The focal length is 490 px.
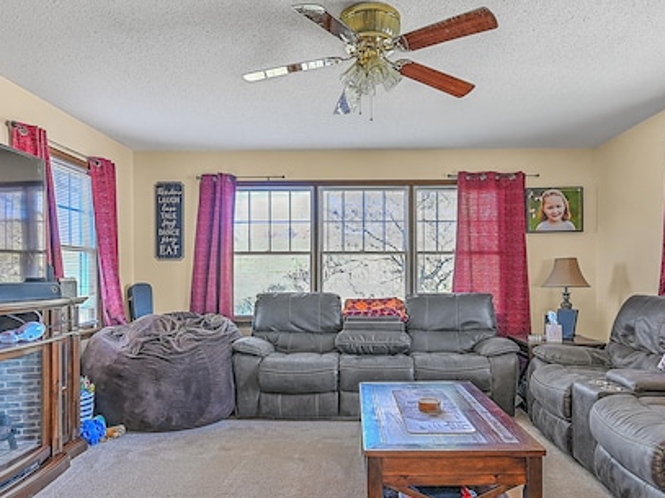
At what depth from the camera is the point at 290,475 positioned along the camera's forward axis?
2723mm

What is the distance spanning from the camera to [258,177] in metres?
5.08

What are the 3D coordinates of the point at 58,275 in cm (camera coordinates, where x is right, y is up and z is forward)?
(-192, -19, 356)

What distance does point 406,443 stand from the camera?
196cm

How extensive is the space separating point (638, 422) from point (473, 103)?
2.40 meters

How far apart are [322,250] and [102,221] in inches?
79.6

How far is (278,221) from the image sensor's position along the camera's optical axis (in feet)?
16.8

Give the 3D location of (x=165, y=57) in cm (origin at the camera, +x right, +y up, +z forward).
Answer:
(-94, 108, 294)

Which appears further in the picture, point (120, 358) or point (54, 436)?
point (120, 358)

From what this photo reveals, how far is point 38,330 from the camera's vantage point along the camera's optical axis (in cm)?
274

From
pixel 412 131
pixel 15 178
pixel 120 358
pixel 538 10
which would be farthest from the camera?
pixel 412 131

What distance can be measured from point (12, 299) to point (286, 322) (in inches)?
89.5

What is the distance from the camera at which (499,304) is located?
186 inches

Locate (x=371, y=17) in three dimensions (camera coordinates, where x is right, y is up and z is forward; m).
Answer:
(0.19, 1.05, 2.30)

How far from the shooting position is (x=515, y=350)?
3.92 meters

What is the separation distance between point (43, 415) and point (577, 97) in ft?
13.0

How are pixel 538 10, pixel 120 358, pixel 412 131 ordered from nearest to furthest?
pixel 538 10 < pixel 120 358 < pixel 412 131

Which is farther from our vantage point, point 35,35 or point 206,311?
point 206,311

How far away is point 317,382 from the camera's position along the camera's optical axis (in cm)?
380

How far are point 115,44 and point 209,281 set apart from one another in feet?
8.35

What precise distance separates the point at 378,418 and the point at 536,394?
1.63 metres

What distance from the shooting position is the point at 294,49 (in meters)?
2.81

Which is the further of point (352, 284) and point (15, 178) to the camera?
point (352, 284)
